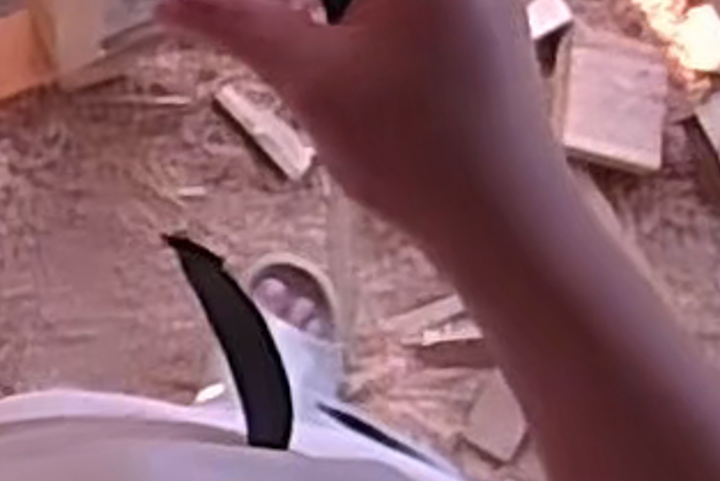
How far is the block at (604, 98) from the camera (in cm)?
144.0
